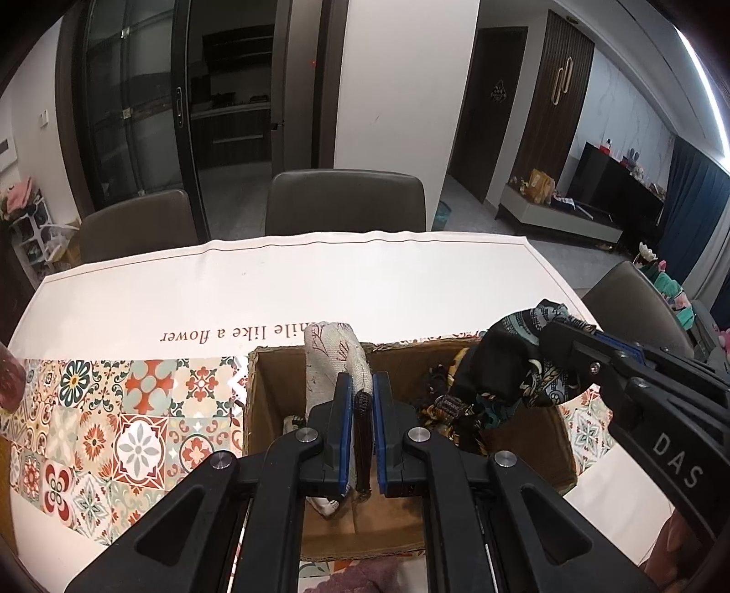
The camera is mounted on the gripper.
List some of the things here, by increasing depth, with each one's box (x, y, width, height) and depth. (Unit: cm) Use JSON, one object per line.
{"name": "cardboard box", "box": [244, 338, 333, 223], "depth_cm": 22.7}
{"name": "dark gray chair", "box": [265, 169, 161, 67], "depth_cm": 58.4}
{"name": "cardboard box", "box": [525, 169, 30, 35], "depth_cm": 193.0}

